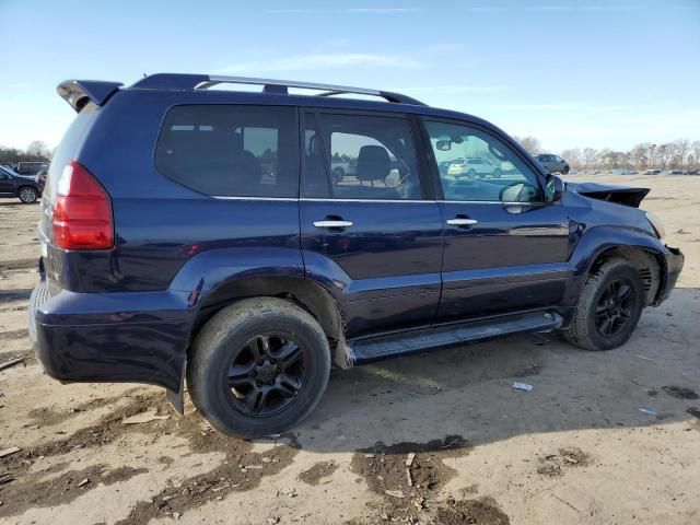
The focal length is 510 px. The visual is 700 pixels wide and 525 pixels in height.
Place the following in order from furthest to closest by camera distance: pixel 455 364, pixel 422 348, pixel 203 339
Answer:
1. pixel 455 364
2. pixel 422 348
3. pixel 203 339

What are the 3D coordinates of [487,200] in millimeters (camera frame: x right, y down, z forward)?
(983, -443, 3637)

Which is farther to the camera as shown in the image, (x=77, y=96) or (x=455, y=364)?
(x=455, y=364)

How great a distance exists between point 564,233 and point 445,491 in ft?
7.57

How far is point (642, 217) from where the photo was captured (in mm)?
4449

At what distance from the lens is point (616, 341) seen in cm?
448

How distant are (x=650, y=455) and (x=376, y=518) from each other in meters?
1.66

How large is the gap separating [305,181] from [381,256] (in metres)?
0.65

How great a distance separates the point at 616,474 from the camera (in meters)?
2.70

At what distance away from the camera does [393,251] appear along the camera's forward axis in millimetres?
3174

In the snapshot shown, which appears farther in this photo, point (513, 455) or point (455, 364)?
point (455, 364)

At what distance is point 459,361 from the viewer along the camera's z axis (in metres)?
4.20

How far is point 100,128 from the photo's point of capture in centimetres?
258

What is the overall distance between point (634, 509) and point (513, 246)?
182 centimetres

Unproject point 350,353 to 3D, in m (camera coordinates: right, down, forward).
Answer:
(0.00, 0.57, 3.19)

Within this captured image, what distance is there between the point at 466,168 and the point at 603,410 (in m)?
1.89

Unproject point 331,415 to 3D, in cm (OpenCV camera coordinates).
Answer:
(-12, 100, 332)

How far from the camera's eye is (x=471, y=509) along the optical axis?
7.97 ft

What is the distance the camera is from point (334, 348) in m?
3.35

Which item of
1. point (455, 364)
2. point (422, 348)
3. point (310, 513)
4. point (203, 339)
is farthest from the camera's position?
point (455, 364)

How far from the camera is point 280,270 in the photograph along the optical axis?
2840mm

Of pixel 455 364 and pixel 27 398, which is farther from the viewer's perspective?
pixel 455 364

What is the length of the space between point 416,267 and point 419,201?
0.43 m
